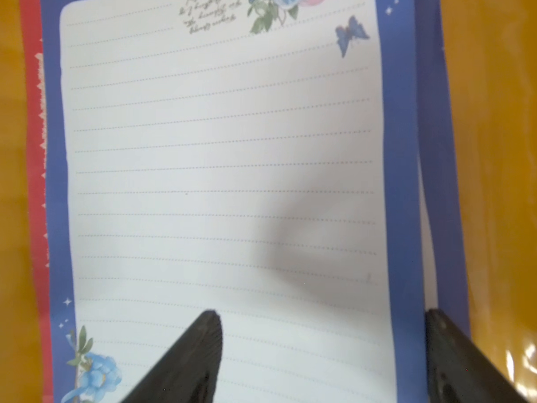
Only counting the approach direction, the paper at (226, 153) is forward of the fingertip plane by 43 millimetres.
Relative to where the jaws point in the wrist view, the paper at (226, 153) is 37 millimetres up.
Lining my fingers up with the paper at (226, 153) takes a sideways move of 35 millimetres to the left.
